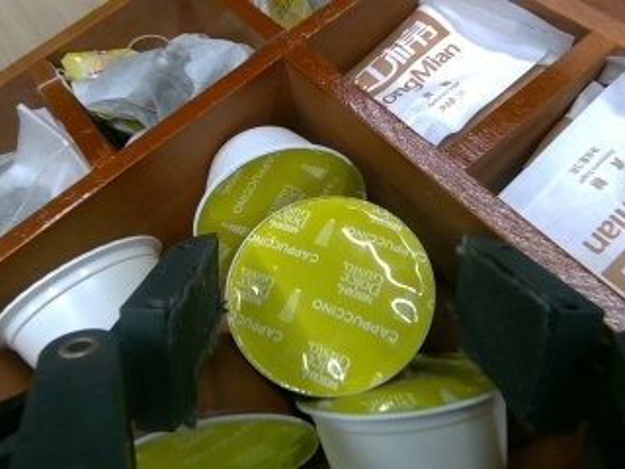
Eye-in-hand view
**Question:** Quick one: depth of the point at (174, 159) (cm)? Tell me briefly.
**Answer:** The camera sees the point at (174, 159) at a depth of 12.4 centimetres.

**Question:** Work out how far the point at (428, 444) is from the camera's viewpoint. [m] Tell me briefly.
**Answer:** The point at (428, 444) appears at a camera distance of 0.085 metres.

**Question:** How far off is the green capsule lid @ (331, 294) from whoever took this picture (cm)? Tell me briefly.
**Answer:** From where the picture was taken, the green capsule lid @ (331, 294) is about 10.3 centimetres away.

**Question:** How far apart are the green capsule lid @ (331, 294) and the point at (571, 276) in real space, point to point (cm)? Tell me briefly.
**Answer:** The straight-line distance between the green capsule lid @ (331, 294) and the point at (571, 276) is 5.2 centimetres.

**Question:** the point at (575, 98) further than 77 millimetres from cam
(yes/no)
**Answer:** Yes

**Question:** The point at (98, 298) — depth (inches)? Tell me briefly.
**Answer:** The distance between the lens and the point at (98, 298) is 4.2 inches.

